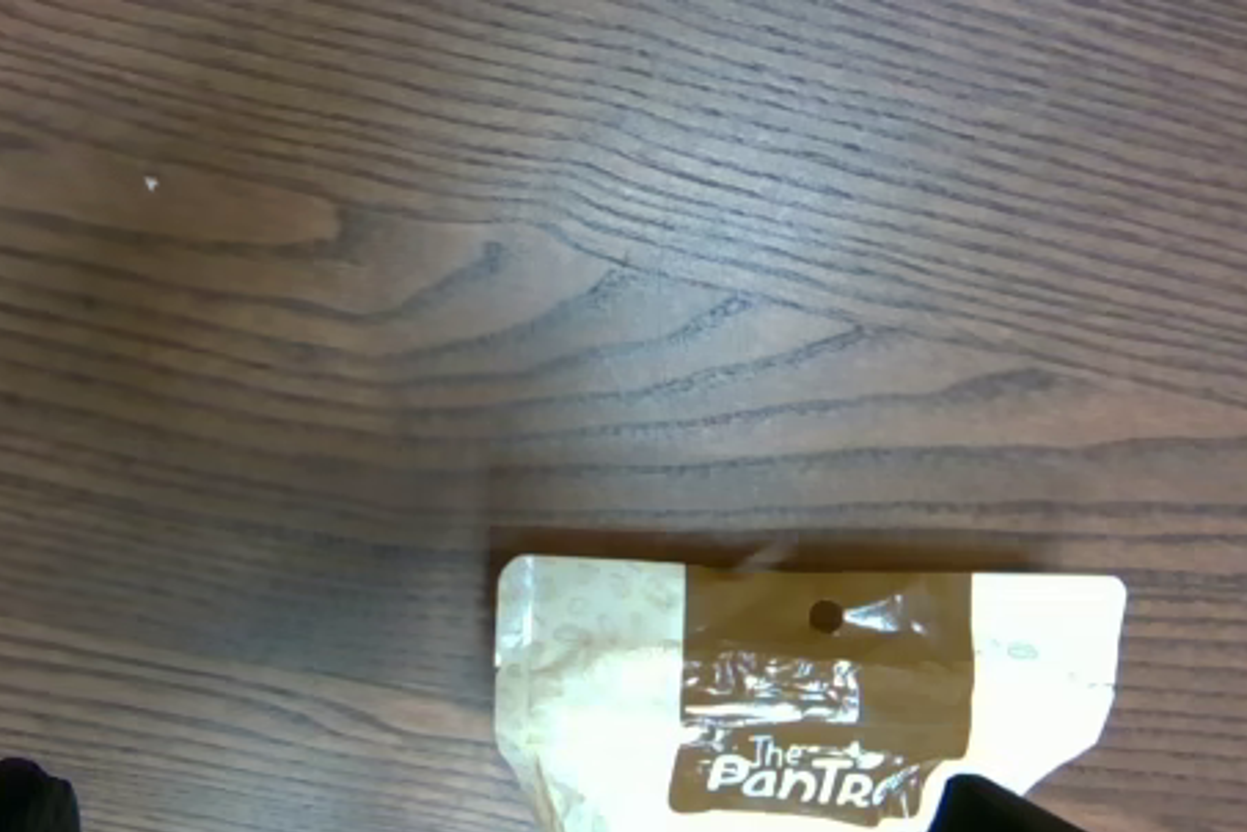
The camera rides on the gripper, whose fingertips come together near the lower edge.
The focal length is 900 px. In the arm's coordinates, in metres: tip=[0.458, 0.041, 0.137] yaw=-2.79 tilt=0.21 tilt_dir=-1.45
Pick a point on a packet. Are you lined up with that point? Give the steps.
Packet: at (750, 712)
Spot straight below the gripper: (462, 492)
Gap right in the image ≈ 0.068 m
Gap up in the image ≈ -0.045 m
Image right, in the arm's axes = (cos(yaw), sin(yaw)) = (cos(-2.79), sin(-2.79)) = (-0.939, -0.344)
Image up, in the arm's axes = (-sin(yaw), cos(yaw)) = (0.344, -0.939)
Move = gap right × image right + gap up × image up = 0.068 × (-0.939, -0.344) + (-0.045) × (0.344, -0.939) = (-0.079, 0.019) m
Goal = tip + move = (0.458, 0.041) + (-0.079, 0.019) = (0.379, 0.060) m
Distance to move = √((-0.079)² + 0.019²) = 0.081 m
Lined up (within 0.02 m)? 0.081 ≥ 0.02, so no
